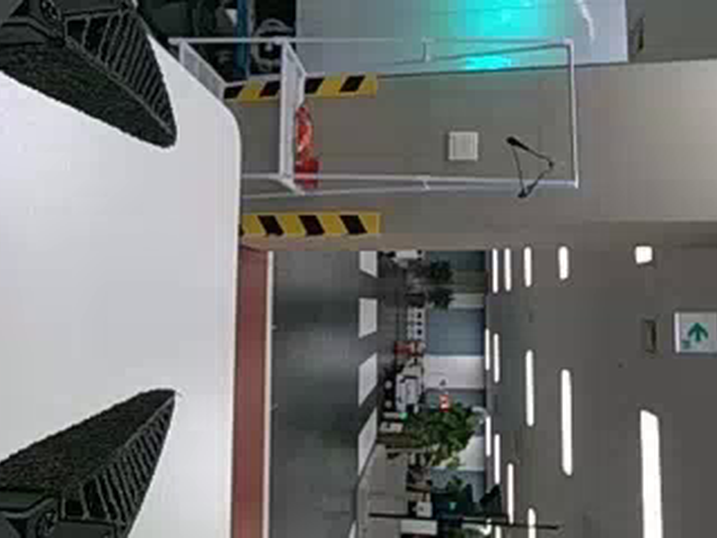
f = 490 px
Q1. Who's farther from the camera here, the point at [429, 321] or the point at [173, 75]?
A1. The point at [429, 321]

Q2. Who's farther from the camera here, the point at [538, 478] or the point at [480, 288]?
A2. The point at [480, 288]

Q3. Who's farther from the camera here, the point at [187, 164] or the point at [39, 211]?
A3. The point at [187, 164]

